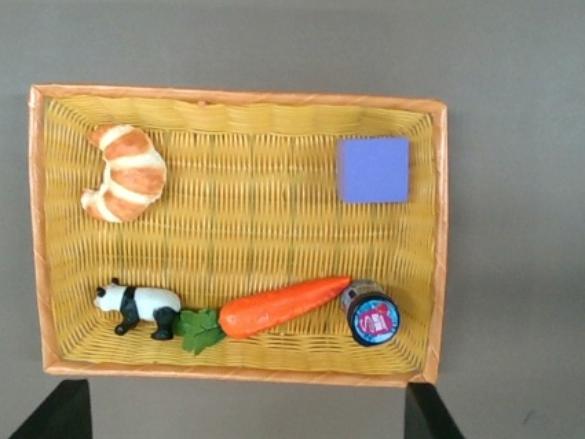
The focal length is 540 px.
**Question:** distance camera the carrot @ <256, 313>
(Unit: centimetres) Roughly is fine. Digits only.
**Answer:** 55

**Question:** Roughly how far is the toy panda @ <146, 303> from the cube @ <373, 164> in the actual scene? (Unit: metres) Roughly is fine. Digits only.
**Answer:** 0.27

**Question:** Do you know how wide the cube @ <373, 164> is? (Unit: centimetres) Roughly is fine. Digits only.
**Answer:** 7

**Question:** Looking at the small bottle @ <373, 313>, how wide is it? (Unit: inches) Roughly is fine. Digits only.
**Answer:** 2

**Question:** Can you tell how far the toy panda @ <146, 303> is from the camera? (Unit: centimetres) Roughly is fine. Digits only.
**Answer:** 55

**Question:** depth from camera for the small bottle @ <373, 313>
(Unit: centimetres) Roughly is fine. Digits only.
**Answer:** 50

